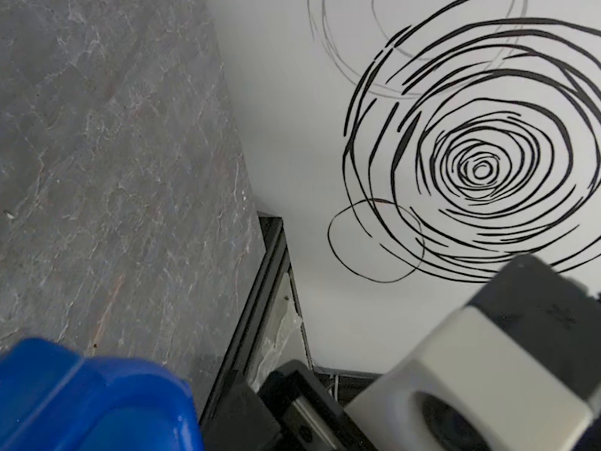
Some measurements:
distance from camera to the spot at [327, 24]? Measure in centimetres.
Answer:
49.4
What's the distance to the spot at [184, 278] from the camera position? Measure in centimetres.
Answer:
40.2
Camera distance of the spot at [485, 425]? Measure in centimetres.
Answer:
11.6
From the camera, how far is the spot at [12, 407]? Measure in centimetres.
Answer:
6.7
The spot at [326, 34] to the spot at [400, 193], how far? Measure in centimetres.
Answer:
19.1
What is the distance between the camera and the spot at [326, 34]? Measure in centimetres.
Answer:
50.0
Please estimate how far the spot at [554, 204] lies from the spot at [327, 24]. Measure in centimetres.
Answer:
29.6
